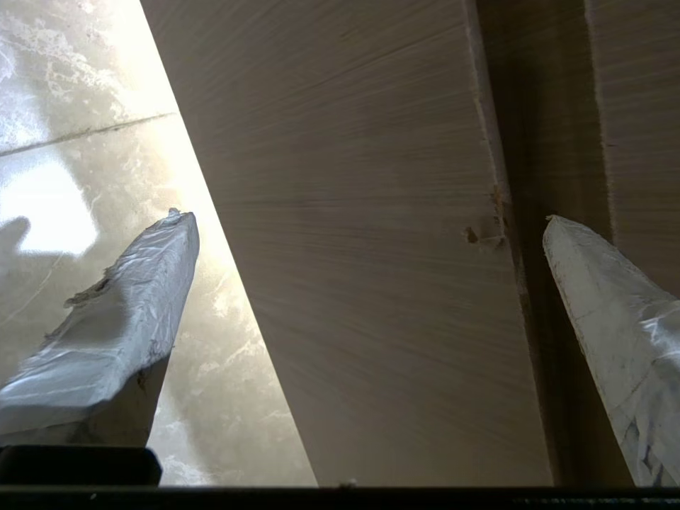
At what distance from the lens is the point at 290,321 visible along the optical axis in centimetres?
32.0

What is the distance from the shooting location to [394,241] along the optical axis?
0.183 m

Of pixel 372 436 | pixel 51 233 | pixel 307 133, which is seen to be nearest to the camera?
pixel 307 133

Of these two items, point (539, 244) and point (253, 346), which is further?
point (253, 346)

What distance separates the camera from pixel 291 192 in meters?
0.239

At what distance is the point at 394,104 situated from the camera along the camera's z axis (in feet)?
0.515

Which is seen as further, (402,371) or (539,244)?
(402,371)

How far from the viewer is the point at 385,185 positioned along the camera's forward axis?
6.90 inches

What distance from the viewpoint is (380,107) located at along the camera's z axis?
0.162 metres

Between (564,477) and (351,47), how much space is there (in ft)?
0.561

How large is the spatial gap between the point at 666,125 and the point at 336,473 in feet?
1.122

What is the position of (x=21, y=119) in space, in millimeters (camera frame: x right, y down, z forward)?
(-314, -134, 448)

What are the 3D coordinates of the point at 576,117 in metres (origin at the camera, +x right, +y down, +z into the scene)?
(0.063, -0.037, 0.122)

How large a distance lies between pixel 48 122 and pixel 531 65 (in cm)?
49.1

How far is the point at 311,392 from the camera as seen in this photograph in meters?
0.339

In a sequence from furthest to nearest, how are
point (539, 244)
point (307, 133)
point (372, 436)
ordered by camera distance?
point (372, 436) > point (307, 133) > point (539, 244)

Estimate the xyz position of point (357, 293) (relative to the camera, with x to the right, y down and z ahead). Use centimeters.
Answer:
(0.8, 1.9, 22.4)

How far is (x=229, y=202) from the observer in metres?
0.325

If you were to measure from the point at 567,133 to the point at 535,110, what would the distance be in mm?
11

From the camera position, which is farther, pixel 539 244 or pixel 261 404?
pixel 261 404

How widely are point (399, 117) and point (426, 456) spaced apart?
6.59 inches

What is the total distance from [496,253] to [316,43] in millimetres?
103

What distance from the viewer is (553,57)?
0.396 feet
